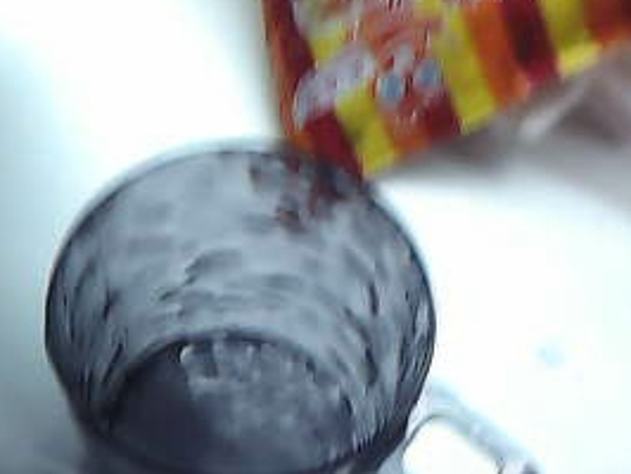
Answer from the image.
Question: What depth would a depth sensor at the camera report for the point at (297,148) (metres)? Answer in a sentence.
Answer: Its depth is about 0.336 m.

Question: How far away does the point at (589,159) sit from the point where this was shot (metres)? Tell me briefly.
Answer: 0.354 m from the camera.

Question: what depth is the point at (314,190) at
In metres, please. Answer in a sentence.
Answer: It's roughly 0.234 m from the lens.

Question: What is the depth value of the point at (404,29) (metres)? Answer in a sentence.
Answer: Its depth is about 0.326 m.

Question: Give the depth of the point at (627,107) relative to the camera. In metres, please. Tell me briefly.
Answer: Somewhere near 0.349 m.

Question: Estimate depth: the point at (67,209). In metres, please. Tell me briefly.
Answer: Roughly 0.330 m.

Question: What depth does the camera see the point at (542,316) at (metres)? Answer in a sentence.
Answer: That's 0.325 m.

